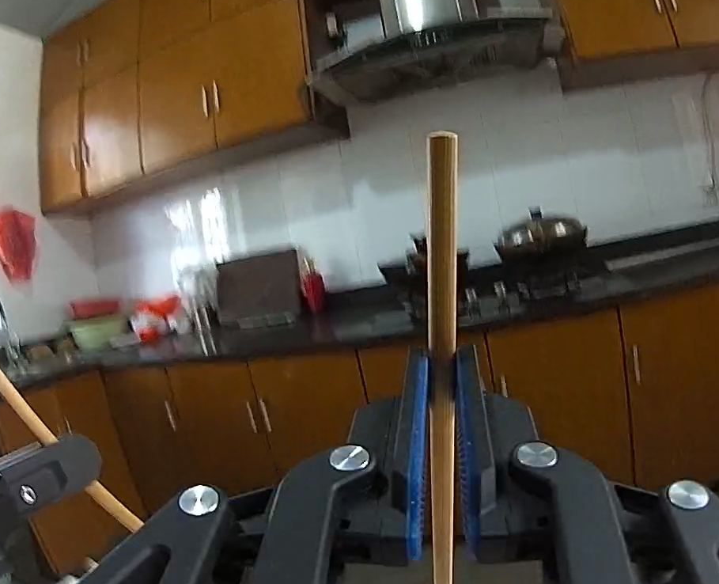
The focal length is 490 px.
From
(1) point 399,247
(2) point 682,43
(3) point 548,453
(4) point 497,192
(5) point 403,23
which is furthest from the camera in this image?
(1) point 399,247

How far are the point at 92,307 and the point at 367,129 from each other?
150.1 cm

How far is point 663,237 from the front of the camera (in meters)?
1.526

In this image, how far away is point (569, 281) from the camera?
4.440 feet

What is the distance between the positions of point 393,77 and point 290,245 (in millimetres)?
803

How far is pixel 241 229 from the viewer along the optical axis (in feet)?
6.823

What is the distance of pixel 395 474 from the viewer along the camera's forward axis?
80 mm

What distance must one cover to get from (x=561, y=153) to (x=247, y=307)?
4.528 ft

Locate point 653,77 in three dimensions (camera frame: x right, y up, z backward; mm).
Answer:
(1071, 783, -1437)

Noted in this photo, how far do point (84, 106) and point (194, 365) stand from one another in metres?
1.327

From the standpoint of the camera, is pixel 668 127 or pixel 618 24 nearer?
pixel 618 24

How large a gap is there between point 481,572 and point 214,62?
1914 mm

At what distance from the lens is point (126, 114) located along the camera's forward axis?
1.799 m

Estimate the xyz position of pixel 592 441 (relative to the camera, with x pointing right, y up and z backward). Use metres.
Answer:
(0.624, -0.431, -1.202)

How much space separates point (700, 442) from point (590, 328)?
20.02 inches

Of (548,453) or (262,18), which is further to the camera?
(262,18)

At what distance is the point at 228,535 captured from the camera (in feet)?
0.236

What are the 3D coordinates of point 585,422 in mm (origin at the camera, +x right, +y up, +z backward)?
(601, -374, -1202)

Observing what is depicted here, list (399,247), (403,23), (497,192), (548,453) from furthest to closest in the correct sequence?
(399,247), (497,192), (403,23), (548,453)

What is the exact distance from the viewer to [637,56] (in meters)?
1.230

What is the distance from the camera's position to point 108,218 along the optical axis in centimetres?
235.8

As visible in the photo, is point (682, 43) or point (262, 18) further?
point (262, 18)

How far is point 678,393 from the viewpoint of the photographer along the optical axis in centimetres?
111.2
